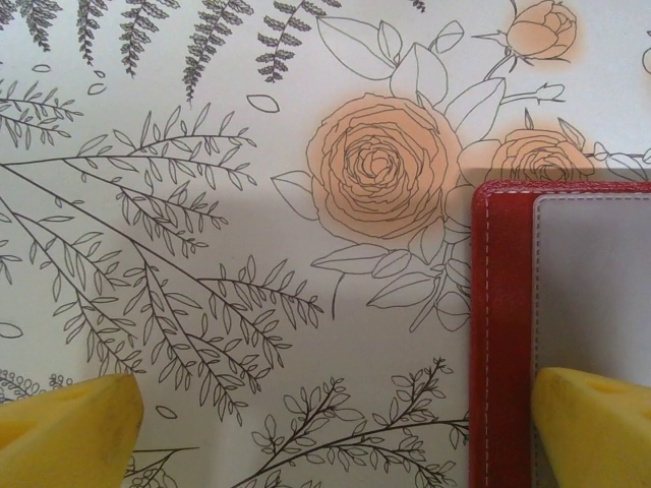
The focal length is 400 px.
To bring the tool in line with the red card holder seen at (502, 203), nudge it right.
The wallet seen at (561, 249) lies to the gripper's right.
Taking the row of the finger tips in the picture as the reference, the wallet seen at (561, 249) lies above it.
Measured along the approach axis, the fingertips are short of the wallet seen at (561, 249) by 14 mm.
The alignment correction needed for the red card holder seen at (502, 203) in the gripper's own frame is 40 mm right and 39 mm up.
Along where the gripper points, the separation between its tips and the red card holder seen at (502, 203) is 20 mm.
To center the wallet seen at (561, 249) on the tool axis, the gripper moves 53 mm right and 30 mm up.
